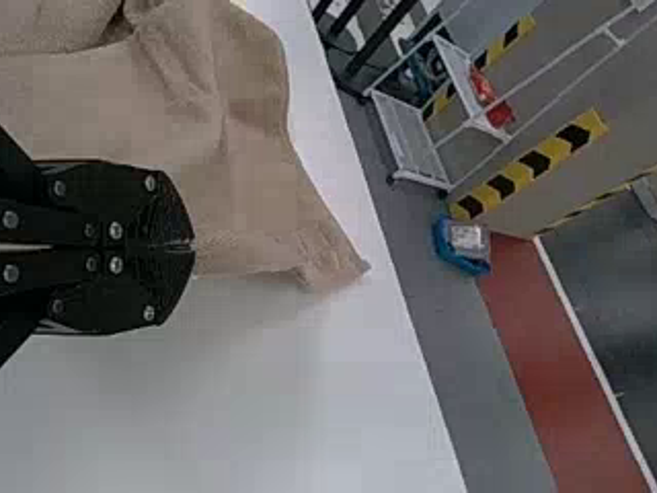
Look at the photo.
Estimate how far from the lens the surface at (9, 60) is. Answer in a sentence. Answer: It's 12.6 in away.
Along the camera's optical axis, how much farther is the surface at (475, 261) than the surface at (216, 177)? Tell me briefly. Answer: Something like 68.0 in.
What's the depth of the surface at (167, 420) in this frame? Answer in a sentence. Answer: It's roughly 11.1 in from the lens.
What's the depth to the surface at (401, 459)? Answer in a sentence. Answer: It's 14.7 in away.
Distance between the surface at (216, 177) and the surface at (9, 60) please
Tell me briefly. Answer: 6.4 in
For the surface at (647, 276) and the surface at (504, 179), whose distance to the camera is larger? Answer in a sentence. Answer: The surface at (647, 276) is further away.
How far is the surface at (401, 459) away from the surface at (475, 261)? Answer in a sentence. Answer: They're about 72.7 in apart.
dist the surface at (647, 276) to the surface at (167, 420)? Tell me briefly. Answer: Somewhere around 189.9 in.
